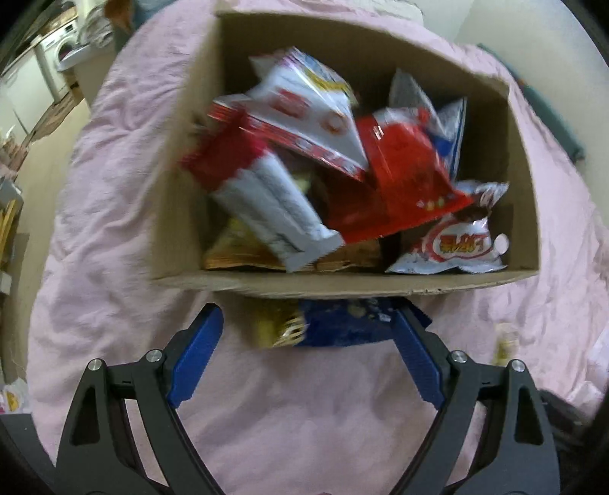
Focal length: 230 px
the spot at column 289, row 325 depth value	4.7 inches
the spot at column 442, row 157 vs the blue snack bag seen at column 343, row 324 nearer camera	the blue snack bag seen at column 343, row 324
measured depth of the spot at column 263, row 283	4.5 inches
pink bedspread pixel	column 297, row 411
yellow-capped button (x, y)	not in frame
